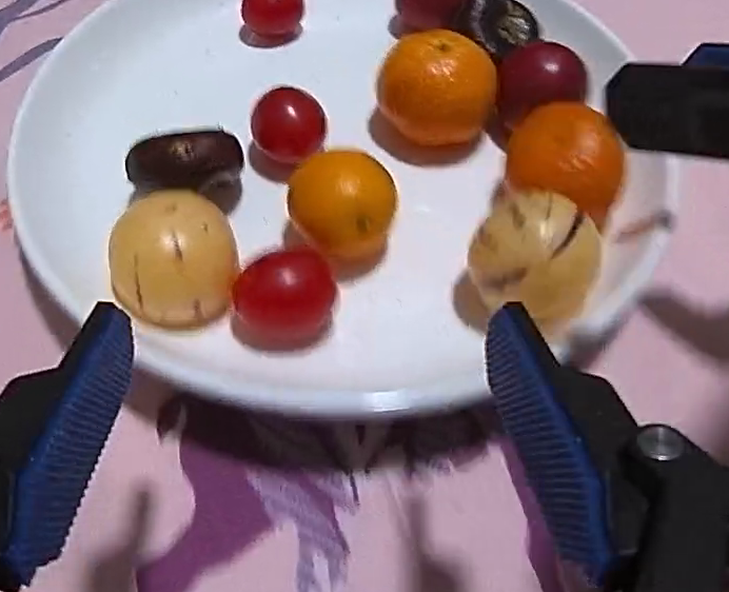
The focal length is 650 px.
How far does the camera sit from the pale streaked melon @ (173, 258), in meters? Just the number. 0.185
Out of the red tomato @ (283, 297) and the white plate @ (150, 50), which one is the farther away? white plate
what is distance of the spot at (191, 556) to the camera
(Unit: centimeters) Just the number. 17.4
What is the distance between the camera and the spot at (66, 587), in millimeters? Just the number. 164
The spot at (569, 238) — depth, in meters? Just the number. 0.175
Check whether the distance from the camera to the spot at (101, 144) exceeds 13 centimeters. Yes
